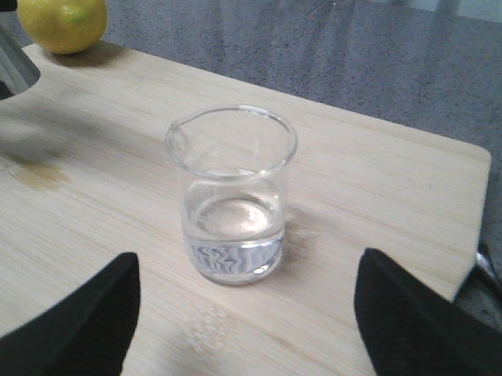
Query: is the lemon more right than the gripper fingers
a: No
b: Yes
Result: a
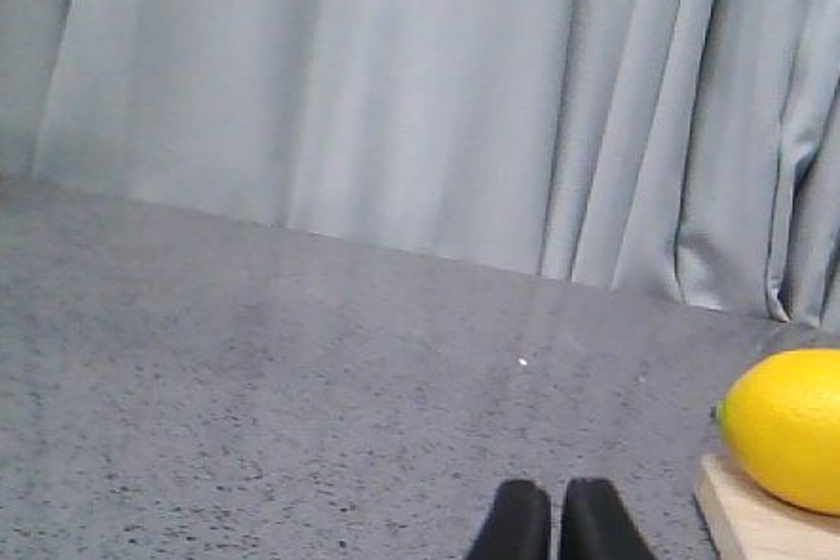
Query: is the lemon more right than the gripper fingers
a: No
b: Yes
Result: b
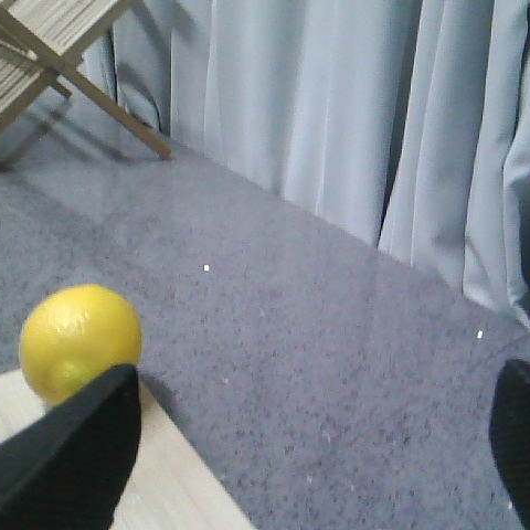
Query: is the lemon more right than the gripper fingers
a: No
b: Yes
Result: a
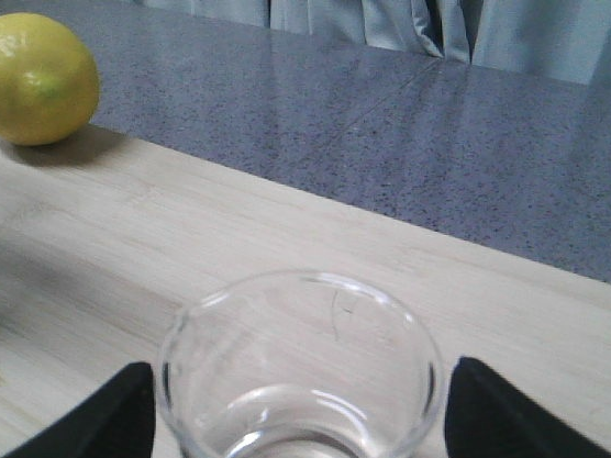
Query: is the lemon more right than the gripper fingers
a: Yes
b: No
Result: b
